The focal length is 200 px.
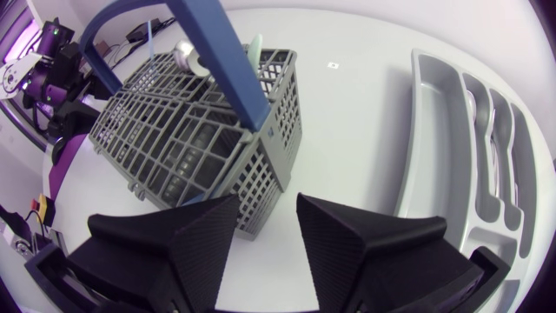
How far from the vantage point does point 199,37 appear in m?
0.069

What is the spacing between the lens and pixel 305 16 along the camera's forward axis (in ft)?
1.421

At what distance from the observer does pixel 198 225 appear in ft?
0.217

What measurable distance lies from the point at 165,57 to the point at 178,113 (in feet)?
0.393

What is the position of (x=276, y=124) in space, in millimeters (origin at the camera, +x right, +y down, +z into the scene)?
(5, -15, 138)

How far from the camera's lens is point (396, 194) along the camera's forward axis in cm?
18.1

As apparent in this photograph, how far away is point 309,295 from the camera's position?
5.92 inches

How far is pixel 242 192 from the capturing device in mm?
130

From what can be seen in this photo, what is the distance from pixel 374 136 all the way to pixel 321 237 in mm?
181

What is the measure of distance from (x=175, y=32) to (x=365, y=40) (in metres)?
0.661

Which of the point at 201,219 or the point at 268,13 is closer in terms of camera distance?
the point at 201,219

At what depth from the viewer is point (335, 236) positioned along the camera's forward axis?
0.072 meters

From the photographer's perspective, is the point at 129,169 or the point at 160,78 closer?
the point at 129,169

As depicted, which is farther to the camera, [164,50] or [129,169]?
[164,50]

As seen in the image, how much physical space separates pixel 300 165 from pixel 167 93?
0.162 meters

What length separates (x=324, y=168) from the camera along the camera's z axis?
0.218 metres

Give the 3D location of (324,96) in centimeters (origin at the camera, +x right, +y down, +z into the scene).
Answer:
(7.9, -7.3, 27.3)

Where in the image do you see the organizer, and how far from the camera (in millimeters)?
(434,130), 203 millimeters
